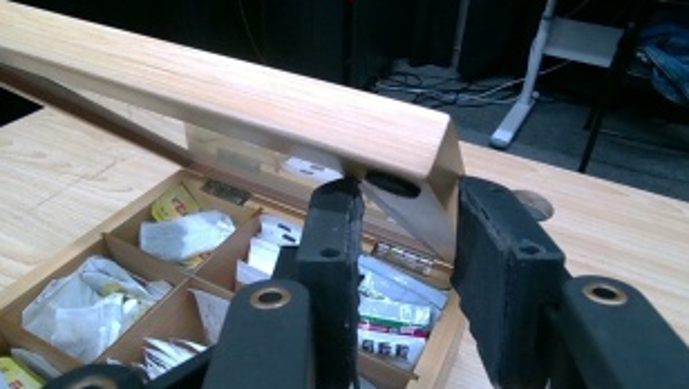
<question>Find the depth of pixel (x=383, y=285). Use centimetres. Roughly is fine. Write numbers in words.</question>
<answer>Twenty-eight centimetres</answer>
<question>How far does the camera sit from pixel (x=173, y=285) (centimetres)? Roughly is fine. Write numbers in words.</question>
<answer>Twenty-nine centimetres</answer>
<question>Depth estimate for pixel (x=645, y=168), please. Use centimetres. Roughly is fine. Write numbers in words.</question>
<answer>One hundred sixty-eight centimetres</answer>
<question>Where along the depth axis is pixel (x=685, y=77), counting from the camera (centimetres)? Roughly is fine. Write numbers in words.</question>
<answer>One hundred thirty centimetres</answer>
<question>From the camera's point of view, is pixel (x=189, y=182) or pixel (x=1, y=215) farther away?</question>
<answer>Pixel (x=1, y=215)</answer>
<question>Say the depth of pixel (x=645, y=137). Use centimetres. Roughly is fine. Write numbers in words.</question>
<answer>One hundred eighty-five centimetres</answer>
